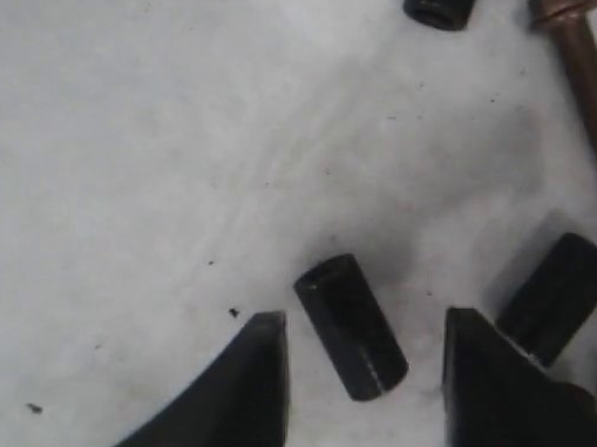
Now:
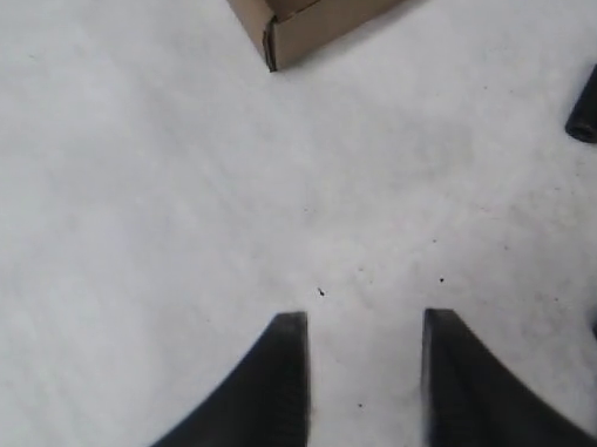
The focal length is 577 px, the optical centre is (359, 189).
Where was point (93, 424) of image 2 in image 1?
out of view
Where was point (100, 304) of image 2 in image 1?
out of view
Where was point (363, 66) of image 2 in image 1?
out of view
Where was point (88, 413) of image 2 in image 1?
out of view
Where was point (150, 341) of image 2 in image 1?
out of view
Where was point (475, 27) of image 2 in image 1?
out of view
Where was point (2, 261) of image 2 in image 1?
out of view
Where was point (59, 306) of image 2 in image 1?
out of view
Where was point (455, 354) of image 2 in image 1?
on the gripper
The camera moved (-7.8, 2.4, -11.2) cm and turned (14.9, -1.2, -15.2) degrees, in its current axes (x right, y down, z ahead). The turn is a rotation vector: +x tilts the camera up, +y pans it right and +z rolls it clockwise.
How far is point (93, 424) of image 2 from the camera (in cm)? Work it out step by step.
Same point in image 1: out of view, so can't triangulate
Estimated depth ≈ 22.9 cm
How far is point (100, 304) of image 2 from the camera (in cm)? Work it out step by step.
Same point in image 1: out of view, so can't triangulate
Estimated depth ≈ 23.6 cm
